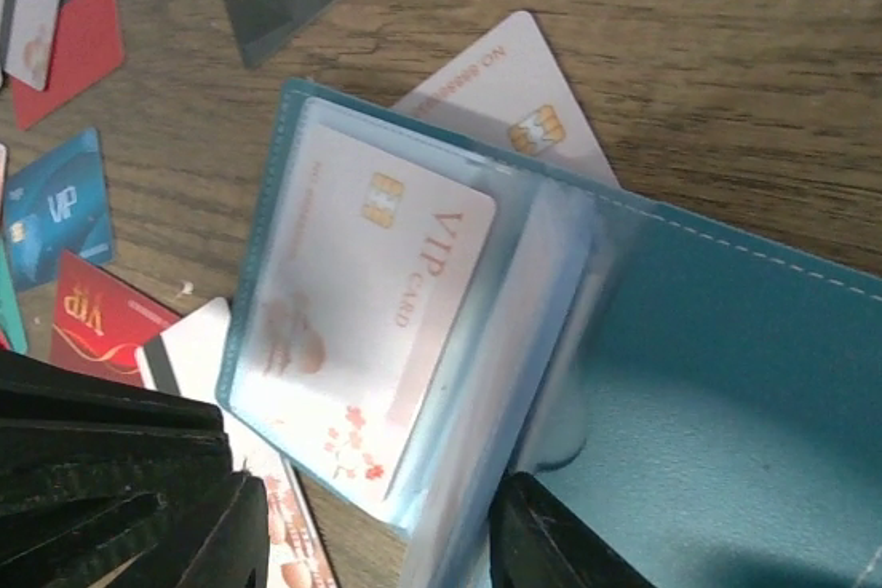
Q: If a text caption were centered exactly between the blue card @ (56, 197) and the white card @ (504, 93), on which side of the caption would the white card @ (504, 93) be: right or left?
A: right
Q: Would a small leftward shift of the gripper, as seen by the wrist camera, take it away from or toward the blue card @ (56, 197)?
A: toward
